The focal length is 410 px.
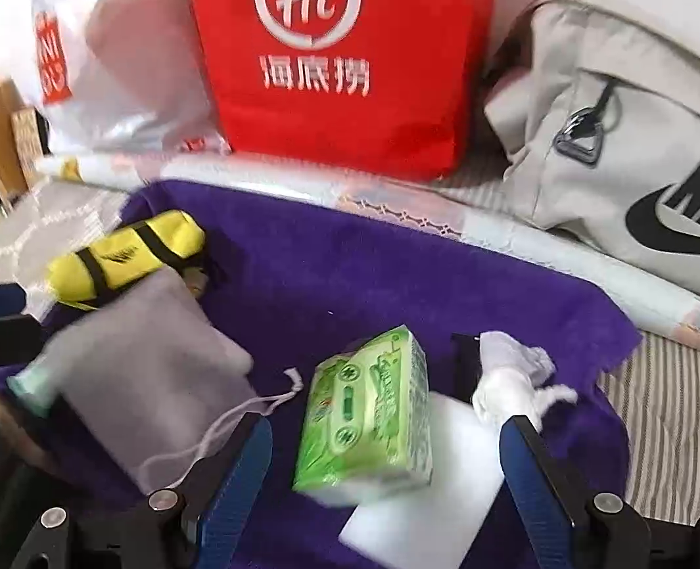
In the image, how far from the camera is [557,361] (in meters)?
0.199

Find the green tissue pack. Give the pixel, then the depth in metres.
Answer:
(369, 411), 0.157 metres

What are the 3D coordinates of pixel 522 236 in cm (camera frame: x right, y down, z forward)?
(10.7, -3.1, 23.5)

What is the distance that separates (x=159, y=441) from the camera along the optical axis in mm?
168

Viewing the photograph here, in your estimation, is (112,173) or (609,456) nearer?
(609,456)

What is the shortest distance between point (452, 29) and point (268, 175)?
0.163 m

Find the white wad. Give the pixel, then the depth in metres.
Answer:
[510, 382], 0.154 metres

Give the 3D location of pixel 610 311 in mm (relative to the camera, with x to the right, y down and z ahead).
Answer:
(148, 13, 195)

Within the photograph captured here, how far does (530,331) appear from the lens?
218 millimetres

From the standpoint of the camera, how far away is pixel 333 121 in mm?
306

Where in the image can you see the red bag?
(339,20)

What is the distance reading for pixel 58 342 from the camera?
16.9 centimetres

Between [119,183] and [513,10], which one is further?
[119,183]

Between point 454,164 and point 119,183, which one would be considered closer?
point 454,164

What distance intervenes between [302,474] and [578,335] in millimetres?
159

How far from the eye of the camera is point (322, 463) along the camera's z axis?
0.148 m

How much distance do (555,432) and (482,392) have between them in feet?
0.145

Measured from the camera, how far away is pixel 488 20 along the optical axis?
0.246 m

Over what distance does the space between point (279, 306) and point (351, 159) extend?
0.145 m

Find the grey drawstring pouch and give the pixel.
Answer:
(155,382)

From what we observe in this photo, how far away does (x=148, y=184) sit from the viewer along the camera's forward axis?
11.38 inches
